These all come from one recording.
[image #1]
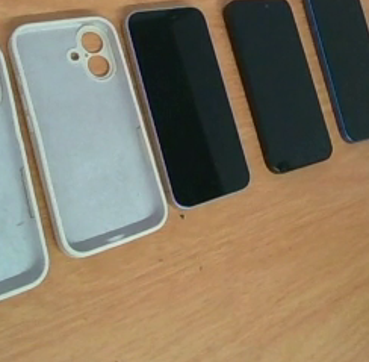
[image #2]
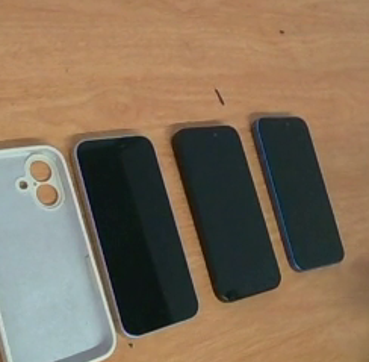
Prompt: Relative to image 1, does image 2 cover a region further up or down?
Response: up

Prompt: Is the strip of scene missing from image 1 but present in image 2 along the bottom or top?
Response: top

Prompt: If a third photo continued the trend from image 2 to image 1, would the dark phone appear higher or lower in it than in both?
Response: higher

